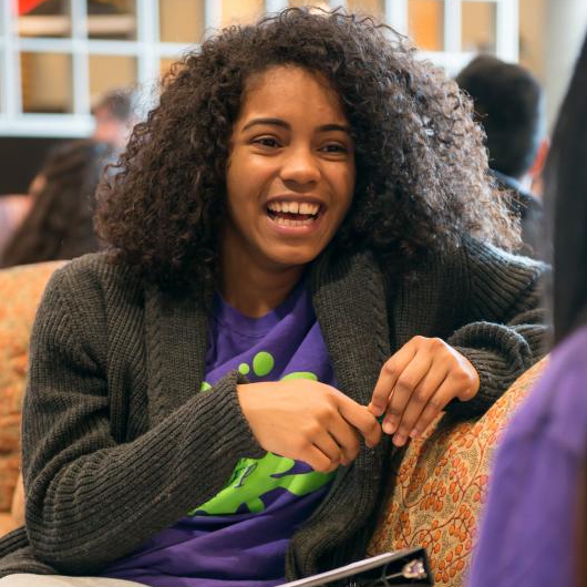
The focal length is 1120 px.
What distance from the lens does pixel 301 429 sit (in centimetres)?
129

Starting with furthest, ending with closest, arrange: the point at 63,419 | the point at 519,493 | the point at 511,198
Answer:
the point at 511,198
the point at 63,419
the point at 519,493

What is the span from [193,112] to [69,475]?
1.83 feet

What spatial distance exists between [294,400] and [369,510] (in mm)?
247

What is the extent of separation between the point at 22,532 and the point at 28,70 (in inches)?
212

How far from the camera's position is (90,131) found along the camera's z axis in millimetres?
6541

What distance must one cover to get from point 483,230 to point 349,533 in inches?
20.9

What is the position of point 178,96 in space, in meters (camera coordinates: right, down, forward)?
(-0.17, -0.29, 1.68)

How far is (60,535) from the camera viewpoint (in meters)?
1.41

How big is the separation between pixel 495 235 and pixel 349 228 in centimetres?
27

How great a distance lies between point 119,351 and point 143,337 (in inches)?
1.8

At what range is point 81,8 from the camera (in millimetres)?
6598

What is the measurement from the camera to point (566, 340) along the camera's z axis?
68 cm

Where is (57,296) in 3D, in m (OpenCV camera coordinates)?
(-0.33, 0.00, 1.56)

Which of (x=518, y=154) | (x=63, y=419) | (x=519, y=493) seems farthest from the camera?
(x=518, y=154)

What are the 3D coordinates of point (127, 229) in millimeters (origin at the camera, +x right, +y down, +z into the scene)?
(-239, -92, 1626)

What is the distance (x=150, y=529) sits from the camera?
1.39m

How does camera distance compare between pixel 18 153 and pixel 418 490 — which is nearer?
pixel 418 490

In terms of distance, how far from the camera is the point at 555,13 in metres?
6.66

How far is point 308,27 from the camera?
163cm

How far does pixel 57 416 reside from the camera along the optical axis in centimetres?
147

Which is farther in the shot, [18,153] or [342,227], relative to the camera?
[18,153]

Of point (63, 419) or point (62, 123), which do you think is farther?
point (62, 123)
